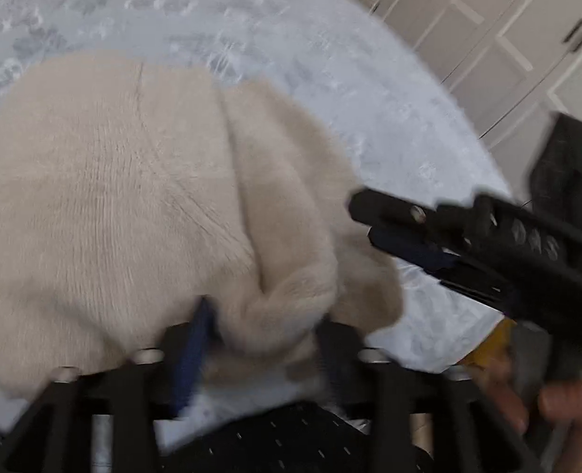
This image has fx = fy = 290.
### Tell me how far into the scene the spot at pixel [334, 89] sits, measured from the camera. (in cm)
The estimated depth of the spot at pixel [334, 89] from the camera is 40.2 centimetres.

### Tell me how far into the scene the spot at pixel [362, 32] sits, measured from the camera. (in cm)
The estimated depth of the spot at pixel [362, 32] from the camera is 67.8 centimetres.

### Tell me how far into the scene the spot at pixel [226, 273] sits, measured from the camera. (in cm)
The estimated depth of the spot at pixel [226, 273] from the camera is 14.2 centimetres.

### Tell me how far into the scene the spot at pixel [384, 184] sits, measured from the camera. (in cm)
The estimated depth of the spot at pixel [384, 184] from the camera is 34.0 centimetres.

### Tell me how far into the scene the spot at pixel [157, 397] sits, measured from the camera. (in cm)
The estimated depth of the spot at pixel [157, 397] from the camera is 6.1 centimetres.

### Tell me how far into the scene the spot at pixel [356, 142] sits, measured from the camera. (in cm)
The estimated depth of the spot at pixel [356, 142] from the camera is 35.5 centimetres.

